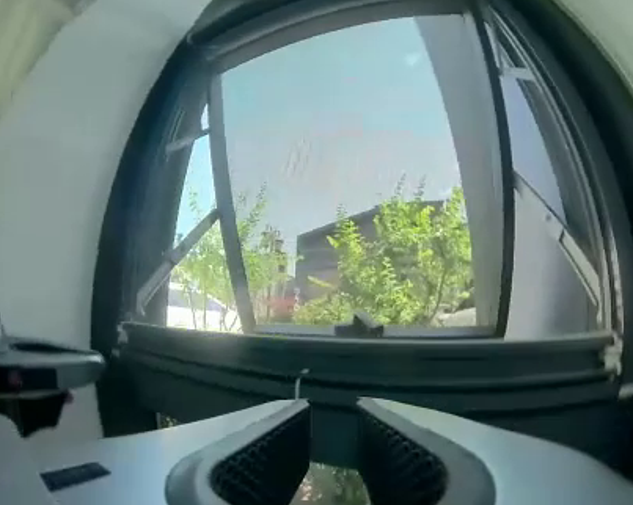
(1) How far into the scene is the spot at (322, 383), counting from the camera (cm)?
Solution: 19.5 cm
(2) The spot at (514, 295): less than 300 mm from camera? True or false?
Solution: False
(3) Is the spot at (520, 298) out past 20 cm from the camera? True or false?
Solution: True
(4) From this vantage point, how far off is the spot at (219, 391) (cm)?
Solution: 23.7 cm
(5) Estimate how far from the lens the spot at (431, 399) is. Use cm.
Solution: 16.1 cm
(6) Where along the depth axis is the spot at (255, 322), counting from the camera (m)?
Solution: 0.652 m
